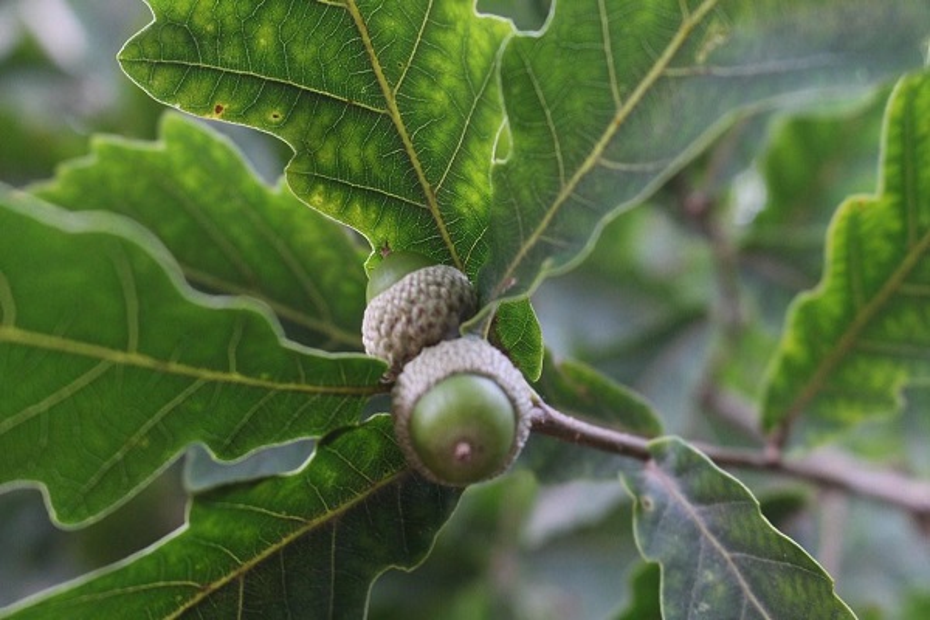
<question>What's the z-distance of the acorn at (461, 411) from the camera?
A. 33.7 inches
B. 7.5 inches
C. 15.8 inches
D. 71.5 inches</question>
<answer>B</answer>
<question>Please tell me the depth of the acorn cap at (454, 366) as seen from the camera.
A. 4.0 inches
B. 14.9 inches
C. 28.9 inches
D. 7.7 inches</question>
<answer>D</answer>
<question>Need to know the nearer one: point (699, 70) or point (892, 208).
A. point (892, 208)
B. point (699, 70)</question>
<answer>B</answer>
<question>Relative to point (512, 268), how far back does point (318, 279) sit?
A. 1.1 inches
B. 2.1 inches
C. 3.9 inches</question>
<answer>B</answer>
